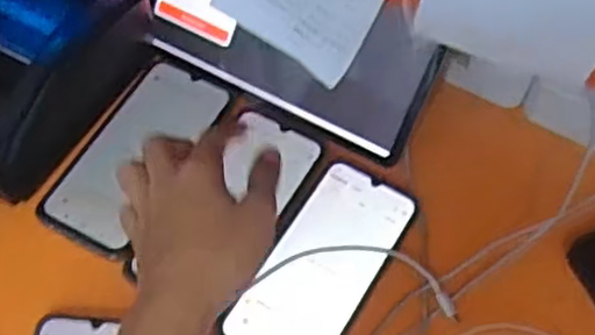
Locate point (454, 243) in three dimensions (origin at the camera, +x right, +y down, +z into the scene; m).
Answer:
(0.114, 0.055, 0.566)

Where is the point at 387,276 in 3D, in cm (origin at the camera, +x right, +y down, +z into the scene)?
(6.4, 7.7, 55.5)

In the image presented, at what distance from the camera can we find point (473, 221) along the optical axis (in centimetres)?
57.6

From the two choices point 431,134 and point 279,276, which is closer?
point 279,276

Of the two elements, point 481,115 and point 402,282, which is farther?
point 481,115

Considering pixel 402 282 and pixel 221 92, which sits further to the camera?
pixel 221 92

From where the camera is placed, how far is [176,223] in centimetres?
45.0

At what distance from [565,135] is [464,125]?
0.084m

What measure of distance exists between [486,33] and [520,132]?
0.310 meters

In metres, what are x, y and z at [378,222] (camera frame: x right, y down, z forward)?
(0.060, 0.041, 0.577)

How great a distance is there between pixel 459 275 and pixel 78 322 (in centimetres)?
26.5

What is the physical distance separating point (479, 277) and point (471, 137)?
0.121 m

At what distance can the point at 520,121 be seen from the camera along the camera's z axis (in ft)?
2.064

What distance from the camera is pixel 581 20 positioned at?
30.6 cm

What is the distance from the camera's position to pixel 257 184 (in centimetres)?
47.5

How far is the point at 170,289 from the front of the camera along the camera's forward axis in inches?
16.44

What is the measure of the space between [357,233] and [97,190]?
198 millimetres

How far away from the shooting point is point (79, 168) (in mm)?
595

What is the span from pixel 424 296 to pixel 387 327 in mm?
35

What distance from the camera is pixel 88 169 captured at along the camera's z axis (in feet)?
1.947

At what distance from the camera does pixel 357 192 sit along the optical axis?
59.0 cm
